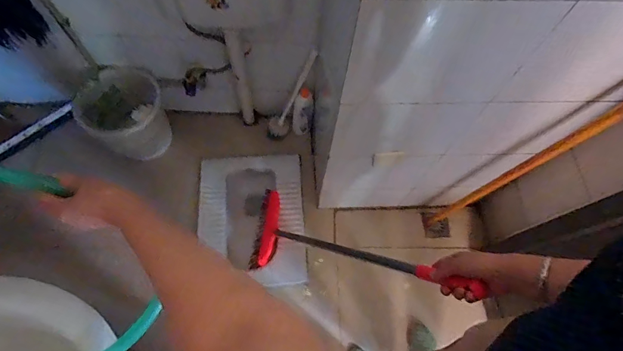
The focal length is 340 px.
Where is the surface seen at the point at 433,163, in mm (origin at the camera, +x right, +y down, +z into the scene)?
(373, -36, 1023)

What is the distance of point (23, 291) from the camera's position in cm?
51.2

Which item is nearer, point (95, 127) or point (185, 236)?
point (95, 127)

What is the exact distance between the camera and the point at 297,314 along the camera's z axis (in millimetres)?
1167

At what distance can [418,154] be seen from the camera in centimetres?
97.2

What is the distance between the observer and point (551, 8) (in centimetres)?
53.4

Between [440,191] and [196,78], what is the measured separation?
0.983 m

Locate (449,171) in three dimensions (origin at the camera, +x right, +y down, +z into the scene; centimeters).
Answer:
(44.5, -1.2, 108.5)

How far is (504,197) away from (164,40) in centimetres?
124.9

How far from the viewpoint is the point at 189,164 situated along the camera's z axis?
1.437 m

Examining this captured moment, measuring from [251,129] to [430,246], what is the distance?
90.6 cm

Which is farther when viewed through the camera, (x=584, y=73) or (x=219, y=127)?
(x=219, y=127)

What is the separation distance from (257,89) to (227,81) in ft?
0.385

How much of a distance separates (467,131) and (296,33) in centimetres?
59.3

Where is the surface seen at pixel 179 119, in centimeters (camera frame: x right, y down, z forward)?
(-55.7, -23.6, 141.0)

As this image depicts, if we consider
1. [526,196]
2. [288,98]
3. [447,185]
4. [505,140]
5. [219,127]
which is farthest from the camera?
[219,127]

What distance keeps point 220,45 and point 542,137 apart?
3.252ft

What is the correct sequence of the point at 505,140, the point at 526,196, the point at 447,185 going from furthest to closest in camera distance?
the point at 447,185 > the point at 526,196 > the point at 505,140

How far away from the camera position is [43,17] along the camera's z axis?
103.6 cm

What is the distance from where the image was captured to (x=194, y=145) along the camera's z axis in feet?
4.749

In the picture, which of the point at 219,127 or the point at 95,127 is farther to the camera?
the point at 219,127

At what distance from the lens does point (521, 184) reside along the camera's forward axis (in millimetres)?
1028

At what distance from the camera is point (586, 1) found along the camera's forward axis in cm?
51.4
